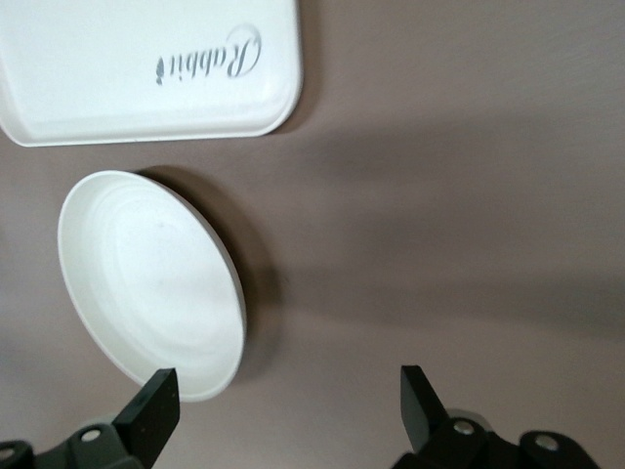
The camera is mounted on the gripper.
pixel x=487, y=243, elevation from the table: 0 mm.
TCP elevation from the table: 98 mm.
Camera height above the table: 214 mm.
